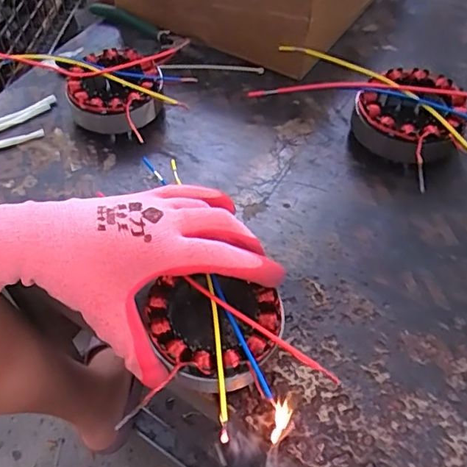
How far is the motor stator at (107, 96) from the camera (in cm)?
47.4
